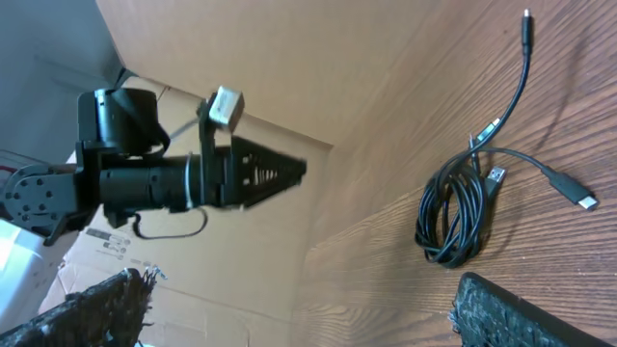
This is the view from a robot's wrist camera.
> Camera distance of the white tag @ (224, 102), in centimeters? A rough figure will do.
It's roughly 33 cm from the lens.
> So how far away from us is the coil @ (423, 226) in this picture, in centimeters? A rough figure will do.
The coil @ (423, 226) sits about 36 cm away.
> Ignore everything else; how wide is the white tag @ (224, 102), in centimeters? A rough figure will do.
3 cm or so.
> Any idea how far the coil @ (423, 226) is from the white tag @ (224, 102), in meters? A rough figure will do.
It's about 0.27 m.
